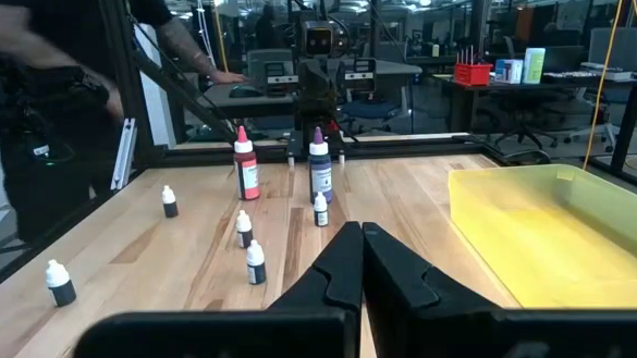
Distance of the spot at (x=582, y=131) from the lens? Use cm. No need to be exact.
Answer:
Depth: 310 centimeters.
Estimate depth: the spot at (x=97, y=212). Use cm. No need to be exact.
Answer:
About 54 centimeters from the camera.
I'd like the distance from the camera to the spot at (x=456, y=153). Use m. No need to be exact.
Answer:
I'd say 0.77 meters.
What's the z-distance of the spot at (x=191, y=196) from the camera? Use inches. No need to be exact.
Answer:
23 inches or so.
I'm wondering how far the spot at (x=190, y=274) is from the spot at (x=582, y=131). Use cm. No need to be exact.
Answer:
My estimate is 372 centimeters.
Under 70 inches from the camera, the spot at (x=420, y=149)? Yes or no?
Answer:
Yes
